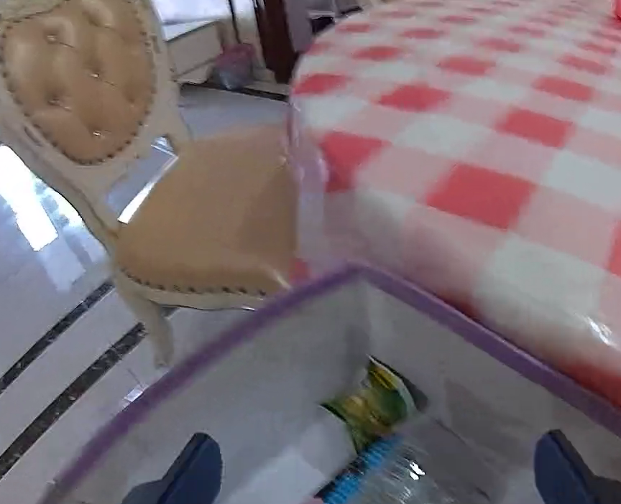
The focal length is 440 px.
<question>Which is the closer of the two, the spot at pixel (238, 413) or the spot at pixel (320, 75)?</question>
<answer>The spot at pixel (238, 413).</answer>
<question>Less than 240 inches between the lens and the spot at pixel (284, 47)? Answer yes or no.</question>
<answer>Yes.</answer>
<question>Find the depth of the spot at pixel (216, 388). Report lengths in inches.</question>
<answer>9.0 inches.</answer>
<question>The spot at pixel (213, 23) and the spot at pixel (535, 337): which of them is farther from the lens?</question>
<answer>The spot at pixel (213, 23).</answer>
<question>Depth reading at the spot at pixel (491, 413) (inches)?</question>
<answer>8.7 inches.</answer>
